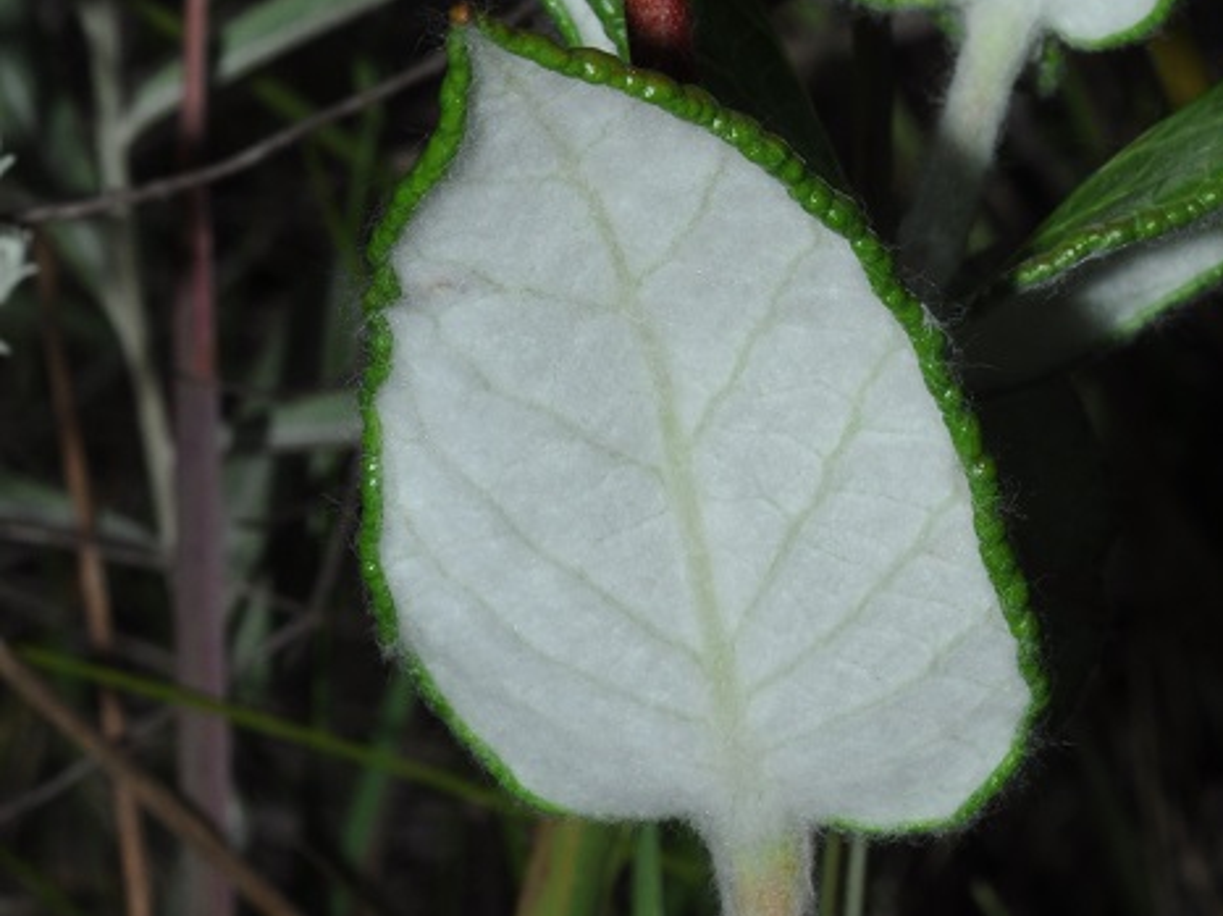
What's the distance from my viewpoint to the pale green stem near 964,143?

0.272 m

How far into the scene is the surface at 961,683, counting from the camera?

0.247 m

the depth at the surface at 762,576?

0.247 m

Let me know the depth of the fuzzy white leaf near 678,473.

0.243 m

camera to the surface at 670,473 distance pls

0.243 m

